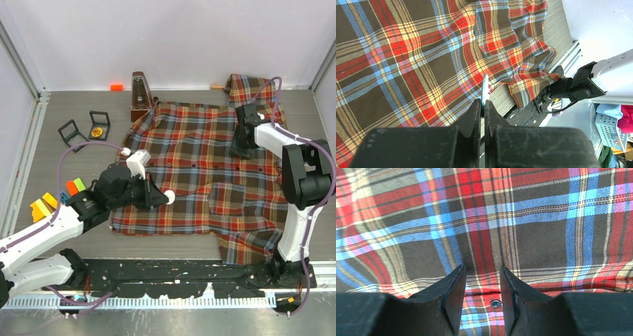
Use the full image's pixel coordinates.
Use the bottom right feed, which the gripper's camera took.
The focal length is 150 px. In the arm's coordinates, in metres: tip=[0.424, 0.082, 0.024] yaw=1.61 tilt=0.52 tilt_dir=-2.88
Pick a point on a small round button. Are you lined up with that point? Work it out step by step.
Small round button: at (496, 303)
Where the gripper would land: (482, 269)
Offset right in the image: about 0.015 m
Offset up in the image: about -0.045 m
Image right, in the arm's axes = (cos(yaw), sin(yaw)) = (cos(1.61), sin(1.61)) = (-0.039, 0.999)
Image up, in the arm's axes = (-sin(yaw), cos(yaw)) = (-0.999, -0.039)
Move = offset right * image right + offset up * image up = 0.015 * (-0.039, 0.999) + (-0.045) * (-0.999, -0.039) = (0.044, 0.017) m
New position = tip + move = (0.424, 0.082) + (0.044, 0.017) = (0.468, 0.099) m
Distance to move = sqrt(0.044^2 + 0.017^2) = 0.047 m
Lined up (within 0.02 m)? 0.047 >= 0.02, so no
